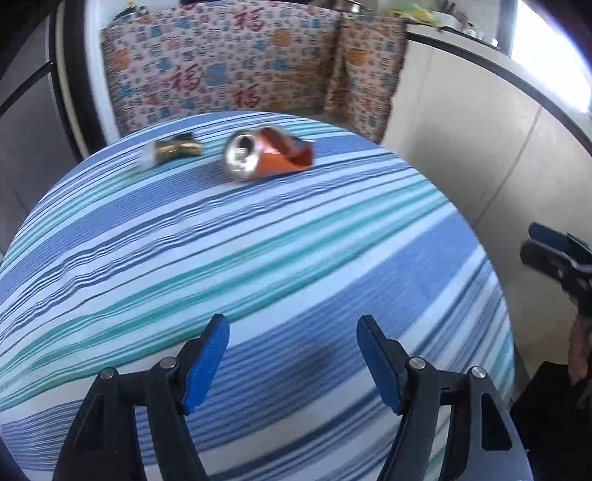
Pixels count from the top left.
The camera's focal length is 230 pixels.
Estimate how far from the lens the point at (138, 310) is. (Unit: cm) roughly 12.6 cm
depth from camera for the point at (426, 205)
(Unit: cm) roughly 22.4 cm
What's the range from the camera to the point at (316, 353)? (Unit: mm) roughly 123 mm
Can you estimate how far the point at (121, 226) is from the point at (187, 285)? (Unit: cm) roughly 10.5 cm
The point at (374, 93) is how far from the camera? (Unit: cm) roughly 67.4 cm
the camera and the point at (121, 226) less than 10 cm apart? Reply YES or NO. NO
